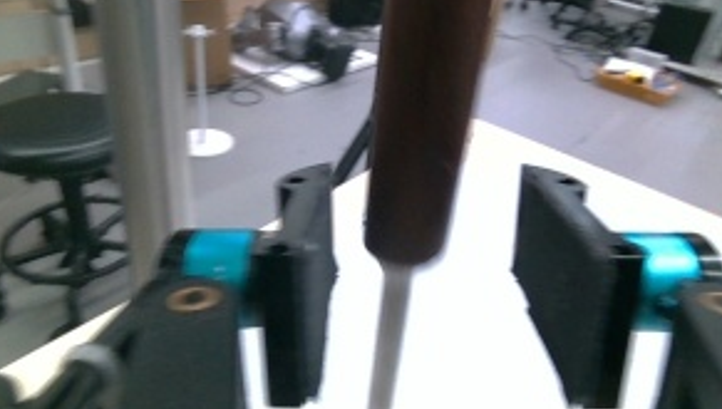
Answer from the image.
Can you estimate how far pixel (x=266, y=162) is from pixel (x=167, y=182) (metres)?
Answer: 1.81 meters
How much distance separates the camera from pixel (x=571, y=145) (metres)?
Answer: 2.35 meters
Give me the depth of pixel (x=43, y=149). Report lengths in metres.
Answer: 1.03 meters
